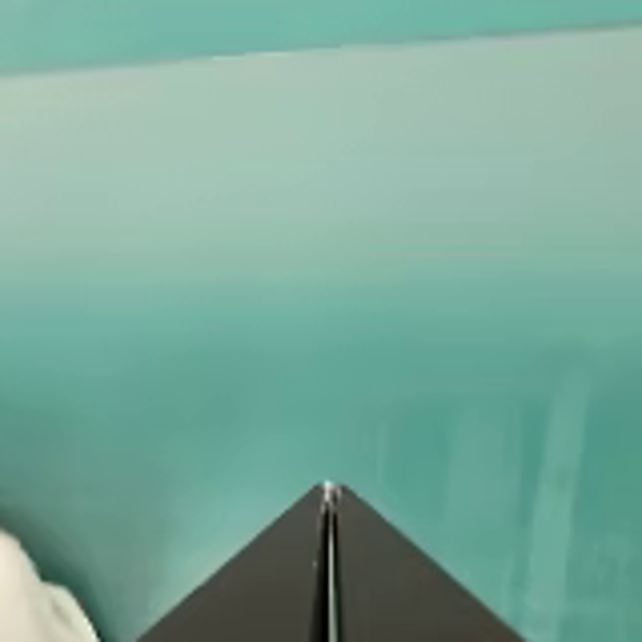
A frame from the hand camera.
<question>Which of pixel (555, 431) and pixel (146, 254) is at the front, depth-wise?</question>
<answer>pixel (555, 431)</answer>
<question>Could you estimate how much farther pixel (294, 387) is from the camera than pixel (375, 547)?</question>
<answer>383 mm</answer>
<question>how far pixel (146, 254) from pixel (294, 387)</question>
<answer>142 mm</answer>
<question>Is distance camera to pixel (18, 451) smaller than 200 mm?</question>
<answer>no</answer>
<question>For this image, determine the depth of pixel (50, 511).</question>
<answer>515 mm</answer>
